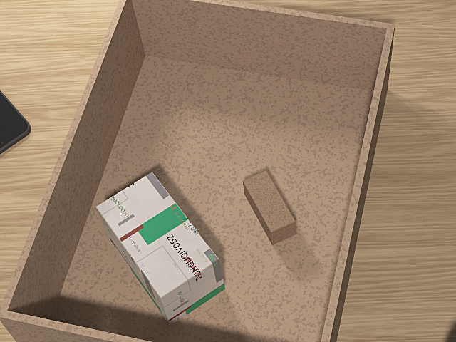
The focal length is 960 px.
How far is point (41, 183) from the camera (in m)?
1.085
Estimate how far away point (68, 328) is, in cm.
86.5
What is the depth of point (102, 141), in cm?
105.8
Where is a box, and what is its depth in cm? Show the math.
Location: (269, 207)
Edges: (253, 176), (286, 238)
Apparent span = sqrt((286 - 253)**2 + (238 - 176)**2) = 70 px
Actual span ~ 7.5 cm
Distance = focal length * actual span / apparent span = 960 * 7.5 / 70 = 102.9 cm
